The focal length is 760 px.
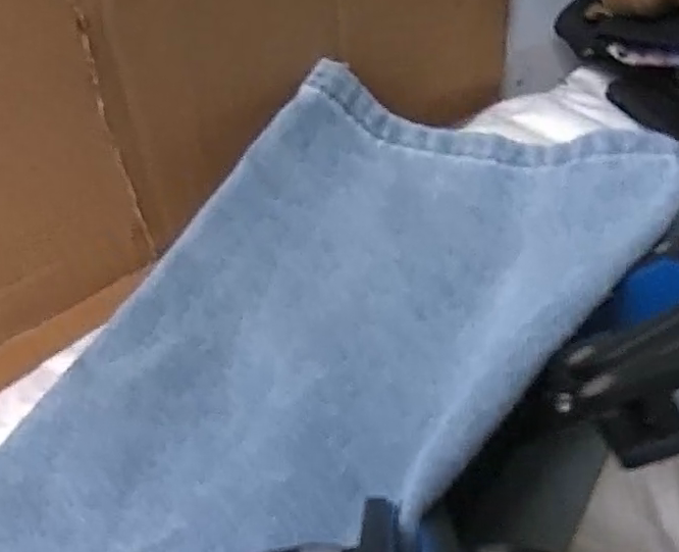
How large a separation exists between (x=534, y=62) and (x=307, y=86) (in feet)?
0.550

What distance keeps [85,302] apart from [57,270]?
0.021 meters

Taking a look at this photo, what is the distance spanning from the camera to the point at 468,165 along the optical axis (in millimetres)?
325

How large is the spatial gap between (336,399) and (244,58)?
158 millimetres

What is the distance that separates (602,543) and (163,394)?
0.512ft

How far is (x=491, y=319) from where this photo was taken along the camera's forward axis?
0.865 ft

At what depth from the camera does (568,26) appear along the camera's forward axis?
40.2cm

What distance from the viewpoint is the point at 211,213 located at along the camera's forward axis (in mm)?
309

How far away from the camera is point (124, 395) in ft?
0.846

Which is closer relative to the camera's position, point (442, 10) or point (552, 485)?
point (552, 485)

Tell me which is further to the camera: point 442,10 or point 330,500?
point 442,10

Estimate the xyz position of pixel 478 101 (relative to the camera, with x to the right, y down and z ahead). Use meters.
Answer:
(0.076, -0.097, 0.402)

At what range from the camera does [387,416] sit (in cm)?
24.2

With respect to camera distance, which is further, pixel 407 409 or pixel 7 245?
pixel 7 245

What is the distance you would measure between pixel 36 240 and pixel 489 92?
25.0cm

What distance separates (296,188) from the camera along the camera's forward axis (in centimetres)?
32.4

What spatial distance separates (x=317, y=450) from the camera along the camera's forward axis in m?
0.235

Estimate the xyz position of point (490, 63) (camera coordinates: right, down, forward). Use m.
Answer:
(0.080, -0.115, 0.388)

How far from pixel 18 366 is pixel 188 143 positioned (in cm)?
13.0

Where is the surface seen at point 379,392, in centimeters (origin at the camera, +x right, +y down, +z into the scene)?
(1.3, 3.9, 24.9)

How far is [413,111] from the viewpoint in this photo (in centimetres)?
38.2
